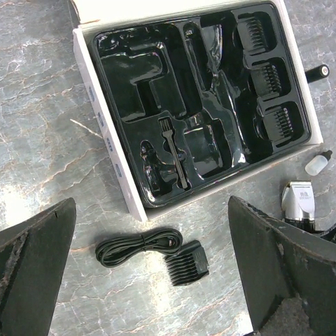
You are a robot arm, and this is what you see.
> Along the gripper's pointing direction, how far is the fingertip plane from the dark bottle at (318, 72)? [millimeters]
254
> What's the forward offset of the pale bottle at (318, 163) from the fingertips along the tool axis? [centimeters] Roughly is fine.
20
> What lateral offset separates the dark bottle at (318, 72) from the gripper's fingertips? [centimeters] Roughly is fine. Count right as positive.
+22
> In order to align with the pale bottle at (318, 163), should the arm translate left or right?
right
